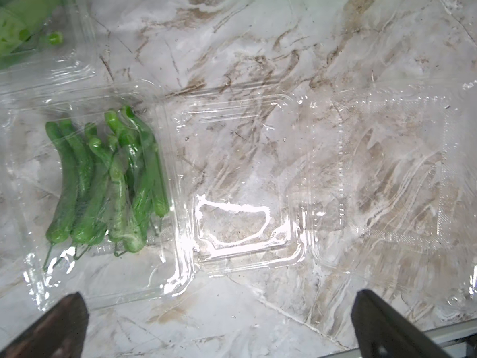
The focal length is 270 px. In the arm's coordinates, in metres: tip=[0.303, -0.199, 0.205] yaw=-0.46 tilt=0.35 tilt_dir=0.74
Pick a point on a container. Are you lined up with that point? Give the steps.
Container: pixel (111, 279)
Going straight down, the gripper lands at: (197, 174)
Error right in the image ≈ -0.094 m
Error up in the image ≈ -0.105 m
Image right, in the arm's axes = (cos(yaw), sin(yaw)) = (cos(-0.46), sin(-0.46)) = (0.896, -0.444)
Image up, in the arm's axes = (-sin(yaw), cos(yaw)) = (0.444, 0.896)
Move = error right · image right + error up · image up = -0.094 · (0.896, -0.444) + (-0.105) · (0.444, 0.896) = (-0.131, -0.052) m
Goal = tip + move = (0.303, -0.199) + (-0.131, -0.052) = (0.172, -0.251) m
Length of the move = √((-0.131)² + (-0.052)²) = 0.141 m
Lined up (within 0.02 m)? 0.141 ≥ 0.02, so no
